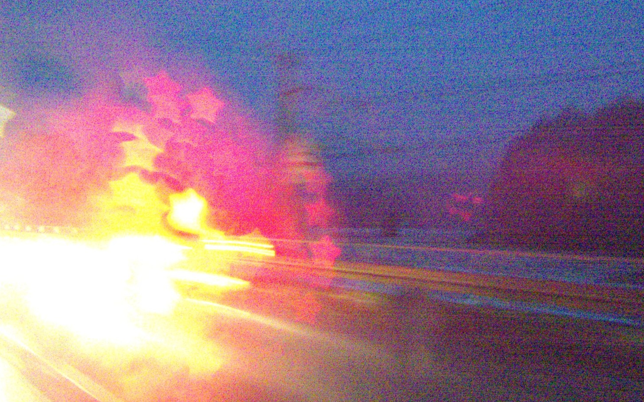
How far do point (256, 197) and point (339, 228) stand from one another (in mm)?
1793

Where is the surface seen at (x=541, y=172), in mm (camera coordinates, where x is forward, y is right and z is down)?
(59731, 30332, -3864)

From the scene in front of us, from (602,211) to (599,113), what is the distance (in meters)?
10.7

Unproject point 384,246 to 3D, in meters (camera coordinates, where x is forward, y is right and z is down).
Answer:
(8.55, 1.22, 0.87)

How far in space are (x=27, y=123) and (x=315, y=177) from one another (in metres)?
6.15

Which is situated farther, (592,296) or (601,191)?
(601,191)

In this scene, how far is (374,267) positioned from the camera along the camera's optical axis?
7.12 m

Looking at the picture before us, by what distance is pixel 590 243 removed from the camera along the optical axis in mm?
49826

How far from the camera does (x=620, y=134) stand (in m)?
42.6

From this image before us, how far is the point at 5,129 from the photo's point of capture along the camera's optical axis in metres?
3.31

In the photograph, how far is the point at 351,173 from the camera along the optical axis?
28.7ft

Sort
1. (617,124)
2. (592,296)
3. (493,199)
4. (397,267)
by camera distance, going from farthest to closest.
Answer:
(493,199)
(617,124)
(592,296)
(397,267)

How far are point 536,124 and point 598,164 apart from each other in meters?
20.2

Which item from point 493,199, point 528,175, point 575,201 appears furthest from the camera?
point 493,199

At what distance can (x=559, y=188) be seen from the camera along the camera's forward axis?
52.3 m

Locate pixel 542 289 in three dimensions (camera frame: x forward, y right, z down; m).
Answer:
(21.87, 11.17, 4.35)

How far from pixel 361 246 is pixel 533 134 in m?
66.9

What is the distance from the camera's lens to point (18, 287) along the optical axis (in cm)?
956

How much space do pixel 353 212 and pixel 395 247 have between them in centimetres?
111

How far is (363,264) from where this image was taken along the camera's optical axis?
7.26 meters

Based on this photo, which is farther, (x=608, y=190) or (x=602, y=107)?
(x=602, y=107)

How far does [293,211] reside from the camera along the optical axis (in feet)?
37.9

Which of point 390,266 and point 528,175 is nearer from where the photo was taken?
point 390,266
